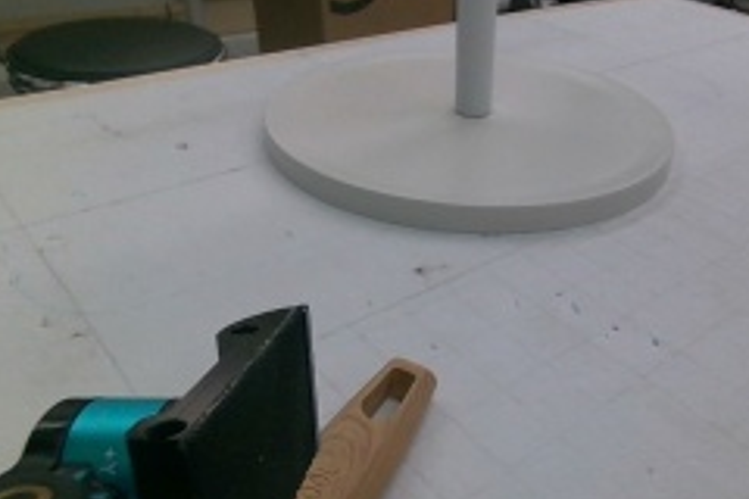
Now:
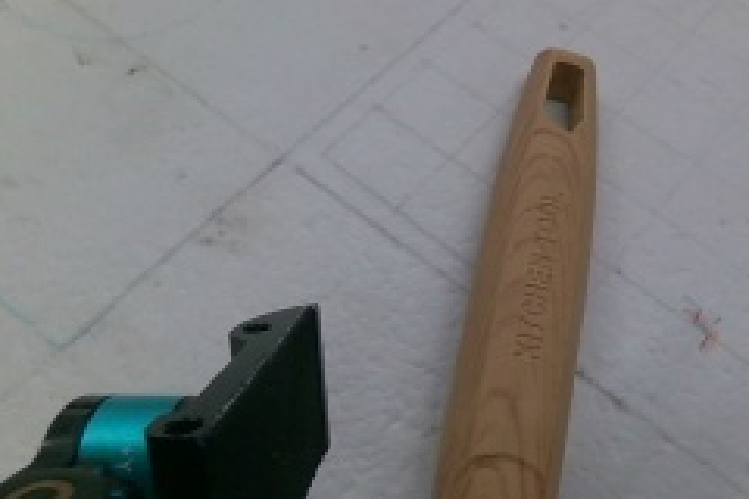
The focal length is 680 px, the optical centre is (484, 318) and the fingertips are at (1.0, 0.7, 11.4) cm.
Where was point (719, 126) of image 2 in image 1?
[543, 442]
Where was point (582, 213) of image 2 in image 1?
[352, 490]
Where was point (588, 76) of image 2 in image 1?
[420, 382]
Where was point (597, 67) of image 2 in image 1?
[439, 378]
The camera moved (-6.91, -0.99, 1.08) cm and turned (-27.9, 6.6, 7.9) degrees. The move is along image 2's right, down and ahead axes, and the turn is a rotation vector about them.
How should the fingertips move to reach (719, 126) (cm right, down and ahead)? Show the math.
Match in image 1: (543, 442)
Lens distortion: small
With the camera's turn undone = (543, 442) rotated by (27.9, -6.6, -7.9) degrees = (457, 99)
Disparity in x = 457 - 719 = -262 px
Pixels from centre = 457 - 484 = -27 px
Depth = (focal length * move right - pixels from centre * move ahead) / disparity = (680 * (-6.91) - (-27) * 1.08) / (-262) = (-4698.8 - (-29.16)) / (-262) = -4669.64 / (-262) = 17.8 cm
Right of the camera = (x - centre x) * depth / focal length = (719 - 484) * 17.8 / 680 = 6.2 cm
Down from the camera = (y - centre y) * depth / focal length = (126 - 318) * 17.8 / 680 = -5.0 cm
From the fingertips = (right, down, depth) - fingertips = (6.2, -5.0, 17.8) - (1.0, 0.7, 11.4) = (5.2, -5.7, 6.4) cm
Is that point where the fingertips would close? no
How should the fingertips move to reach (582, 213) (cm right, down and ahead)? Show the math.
Match in image 1: (352, 490)
Lens distortion: small
With the camera's turn undone = (352, 490) rotated by (27.9, -6.6, -7.9) degrees = (271, 176)
Disparity in x = 271 - 582 = -311 px
Pixels from centre = 271 - 484 = -213 px
Depth = (focal length * move right - pixels from centre * move ahead) / disparity = (680 * (-6.91) - (-213) * 1.08) / (-311) = (-4698.8 - (-230.04)) / (-311) = -4468.76 / (-311) = 14.4 cm
Right of the camera = (x - centre x) * depth / focal length = (582 - 484) * 14.4 / 680 = 2.1 cm
Down from the camera = (y - centre y) * depth / focal length = (213 - 318) * 14.4 / 680 = -2.2 cm
From the fingertips = (right, down, depth) - fingertips = (2.1, -2.2, 14.4) - (1.0, 0.7, 11.4) = (1.1, -2.9, 3.0) cm
Is that point where the fingertips would close? no
